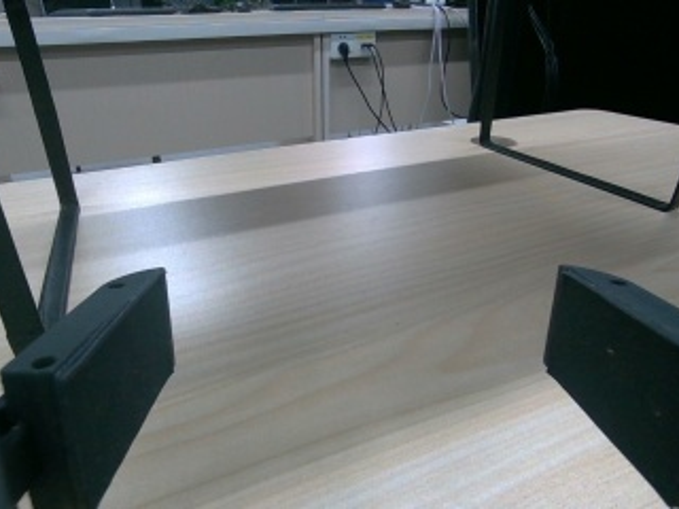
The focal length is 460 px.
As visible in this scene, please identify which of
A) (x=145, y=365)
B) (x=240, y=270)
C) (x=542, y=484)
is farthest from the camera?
(x=240, y=270)

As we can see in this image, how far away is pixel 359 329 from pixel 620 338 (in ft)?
0.56

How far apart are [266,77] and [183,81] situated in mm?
229

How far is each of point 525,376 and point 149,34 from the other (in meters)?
1.19

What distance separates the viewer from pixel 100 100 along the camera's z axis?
3.726 ft

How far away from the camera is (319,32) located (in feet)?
4.22

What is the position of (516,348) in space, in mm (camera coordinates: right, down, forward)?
(89, 48, 235)

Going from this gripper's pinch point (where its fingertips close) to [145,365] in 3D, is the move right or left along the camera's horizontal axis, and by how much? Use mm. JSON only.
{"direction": "left", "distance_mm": 41}

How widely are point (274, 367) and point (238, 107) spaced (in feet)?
3.95

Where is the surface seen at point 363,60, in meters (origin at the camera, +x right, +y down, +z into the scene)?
(0.072, -0.588, 1.396)

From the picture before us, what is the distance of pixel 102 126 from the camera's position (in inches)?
45.76

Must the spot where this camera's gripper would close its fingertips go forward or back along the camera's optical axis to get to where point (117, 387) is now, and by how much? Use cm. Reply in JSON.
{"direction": "back", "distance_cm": 4.2}

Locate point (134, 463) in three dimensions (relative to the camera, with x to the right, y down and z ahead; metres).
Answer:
(-0.078, 0.080, 0.172)

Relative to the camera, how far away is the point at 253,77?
50.31 inches

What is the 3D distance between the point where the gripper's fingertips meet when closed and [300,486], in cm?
9.4

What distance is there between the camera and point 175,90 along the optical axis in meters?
1.20

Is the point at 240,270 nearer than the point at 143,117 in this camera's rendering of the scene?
Yes

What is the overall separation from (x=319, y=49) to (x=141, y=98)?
0.51m

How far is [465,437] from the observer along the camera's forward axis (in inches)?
7.31

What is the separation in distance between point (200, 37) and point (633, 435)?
1.27m

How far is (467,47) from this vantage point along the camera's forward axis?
1556 mm

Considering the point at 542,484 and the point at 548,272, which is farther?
the point at 548,272

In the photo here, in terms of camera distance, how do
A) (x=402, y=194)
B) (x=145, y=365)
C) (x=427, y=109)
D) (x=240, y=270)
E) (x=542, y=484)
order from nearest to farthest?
(x=145, y=365) < (x=542, y=484) < (x=240, y=270) < (x=402, y=194) < (x=427, y=109)

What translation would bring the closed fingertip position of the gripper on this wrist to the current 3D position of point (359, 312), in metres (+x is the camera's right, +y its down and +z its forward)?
(0.006, 0.025, 0.148)

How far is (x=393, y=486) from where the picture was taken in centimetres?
16.6

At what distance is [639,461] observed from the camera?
8.0 centimetres

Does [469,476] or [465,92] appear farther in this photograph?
[465,92]
